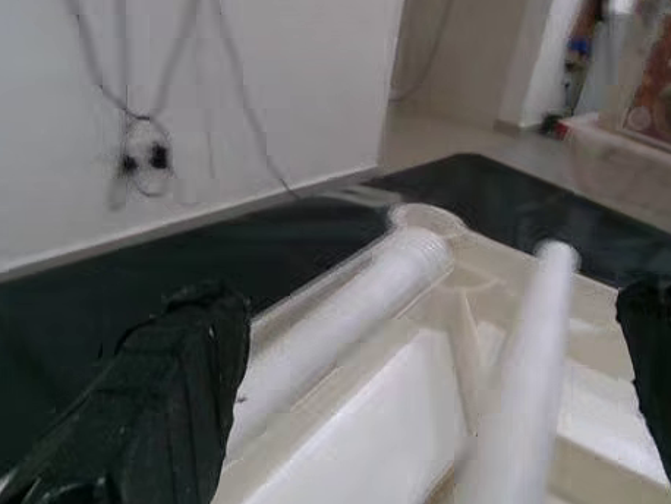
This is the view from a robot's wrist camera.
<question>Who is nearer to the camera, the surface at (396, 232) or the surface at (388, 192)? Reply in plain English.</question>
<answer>Should be the surface at (396, 232).</answer>
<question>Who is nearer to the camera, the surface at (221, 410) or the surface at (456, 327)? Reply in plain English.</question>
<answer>Should be the surface at (221, 410).</answer>
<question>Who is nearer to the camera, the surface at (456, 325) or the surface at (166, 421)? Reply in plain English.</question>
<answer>Should be the surface at (166, 421).</answer>
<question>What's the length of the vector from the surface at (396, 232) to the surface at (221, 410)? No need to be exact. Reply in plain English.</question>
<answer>They're about 12 inches apart.</answer>
